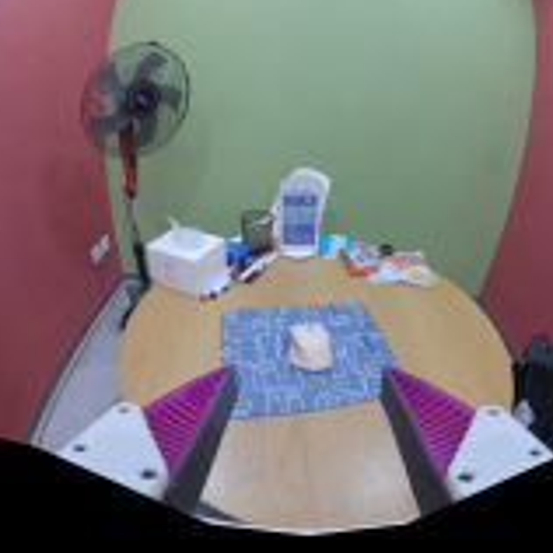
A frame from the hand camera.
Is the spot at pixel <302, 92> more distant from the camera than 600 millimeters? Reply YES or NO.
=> YES
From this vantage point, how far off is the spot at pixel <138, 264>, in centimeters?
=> approx. 135.1 centimeters
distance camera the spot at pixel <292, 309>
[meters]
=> approx. 0.625 meters
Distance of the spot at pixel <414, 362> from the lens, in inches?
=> approx. 19.9 inches
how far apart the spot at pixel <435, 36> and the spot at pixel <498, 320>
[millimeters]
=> approx. 1726 millimeters
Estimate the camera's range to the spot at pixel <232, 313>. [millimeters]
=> approx. 606 millimeters
